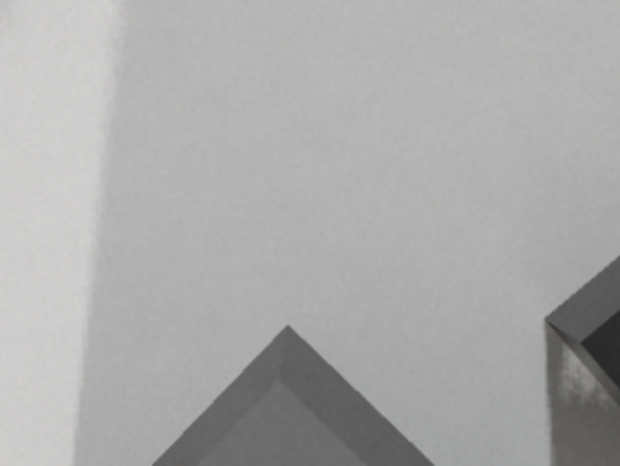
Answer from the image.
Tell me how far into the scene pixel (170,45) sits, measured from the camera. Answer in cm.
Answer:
16.2 cm
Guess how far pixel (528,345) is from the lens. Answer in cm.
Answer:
16.4 cm
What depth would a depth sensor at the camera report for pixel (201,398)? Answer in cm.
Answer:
16.5 cm
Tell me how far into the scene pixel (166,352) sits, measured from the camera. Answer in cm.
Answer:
16.5 cm
